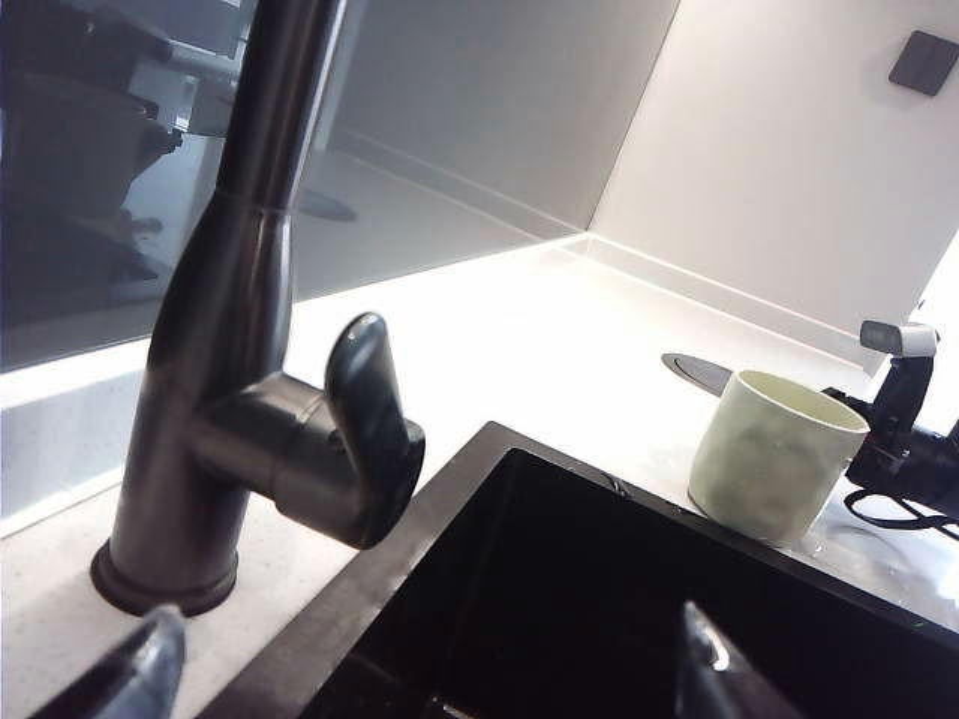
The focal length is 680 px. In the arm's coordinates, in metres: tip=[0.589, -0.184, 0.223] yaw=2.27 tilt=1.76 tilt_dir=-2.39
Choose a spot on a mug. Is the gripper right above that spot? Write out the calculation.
Mug: at (781, 441)
Where the gripper would land: below the picture
Error right in the picture ≈ 0.209 m
Error up in the picture ≈ 0.313 m
Picture right, in the arm's axes = (cos(yaw), sin(yaw)) = (cos(2.27), sin(2.27)) = (-0.644, 0.765)
Picture up, in the arm's axes = (-sin(yaw), cos(yaw)) = (-0.765, -0.644)
Move = error right × picture right + error up × picture up = 0.209 × (-0.644, 0.765) + 0.313 × (-0.765, -0.644) = (-0.374, -0.042) m
New position = tip + move = (0.589, -0.184) + (-0.374, -0.042) = (0.215, -0.226) m
Distance to move = √((-0.374)² + (-0.042)²) = 0.376 m
Lined up (within 0.02 m)? 0.376 ≥ 0.02, so no
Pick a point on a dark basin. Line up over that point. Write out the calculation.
Dark basin: at (541, 605)
Where the gripper would land: below the picture
Error right in the picture ≈ 0.095 m
Error up in the picture ≈ 0.309 m
Picture right, in the arm's axes = (cos(yaw), sin(yaw)) = (cos(2.27), sin(2.27)) = (-0.644, 0.765)
Picture up, in the arm's axes = (-sin(yaw), cos(yaw)) = (-0.765, -0.644)
Move = error right × picture right + error up × picture up = 0.095 × (-0.644, 0.765) + 0.309 × (-0.765, -0.644) = (-0.298, -0.126) m
New position = tip + move = (0.589, -0.184) + (-0.298, -0.126) = (0.291, -0.310) m
Distance to move = √((-0.298)² + (-0.126)²) = 0.324 m
Already lined up (within 0.02 m)? 0.324 ≥ 0.02, so no
